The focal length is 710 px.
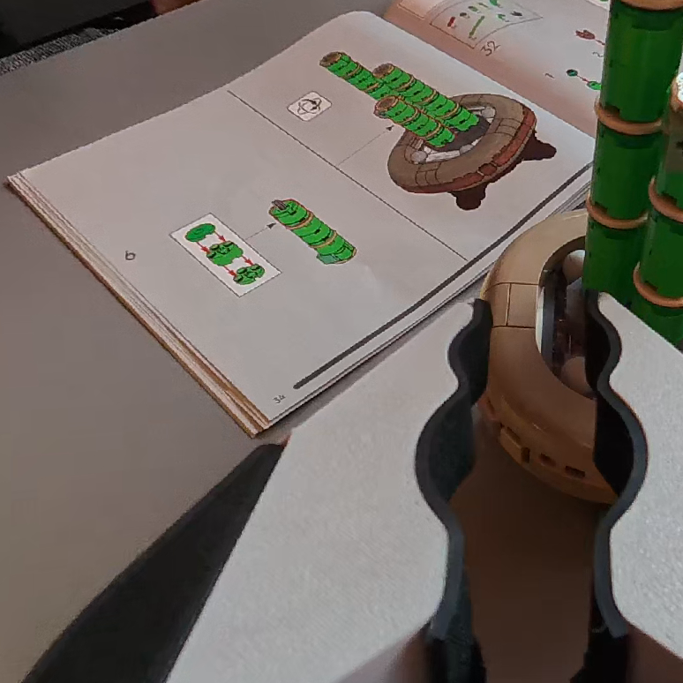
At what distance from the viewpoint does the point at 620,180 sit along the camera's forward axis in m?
0.150

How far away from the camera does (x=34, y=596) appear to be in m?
0.224

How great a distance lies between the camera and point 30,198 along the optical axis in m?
0.336

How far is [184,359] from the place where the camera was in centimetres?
26.9

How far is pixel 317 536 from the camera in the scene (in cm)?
8.5

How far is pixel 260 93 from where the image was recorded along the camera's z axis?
0.365 m
